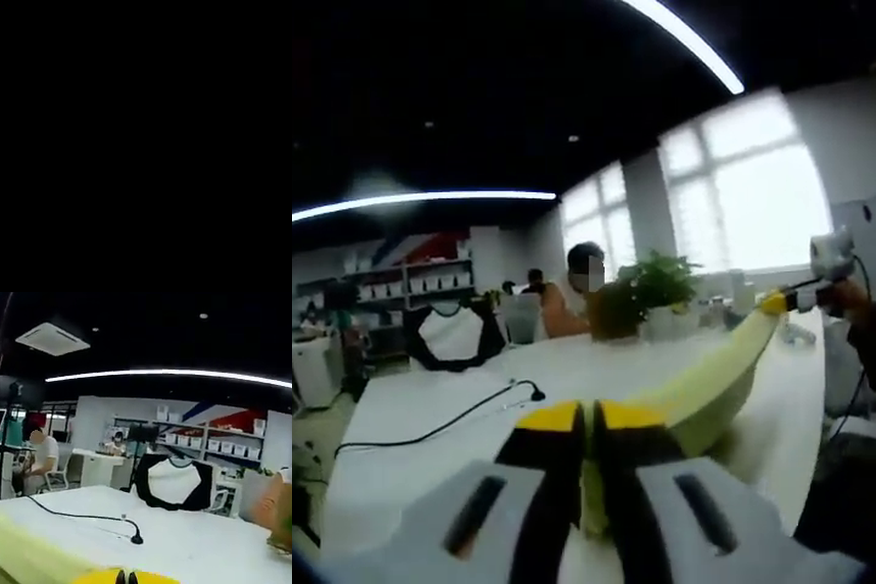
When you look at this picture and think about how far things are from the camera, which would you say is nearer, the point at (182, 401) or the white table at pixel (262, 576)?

the white table at pixel (262, 576)

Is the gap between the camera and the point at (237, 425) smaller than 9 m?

yes

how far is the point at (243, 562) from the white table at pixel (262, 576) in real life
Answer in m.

0.092 m

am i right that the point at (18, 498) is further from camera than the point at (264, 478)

no

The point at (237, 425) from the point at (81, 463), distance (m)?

3.644 m

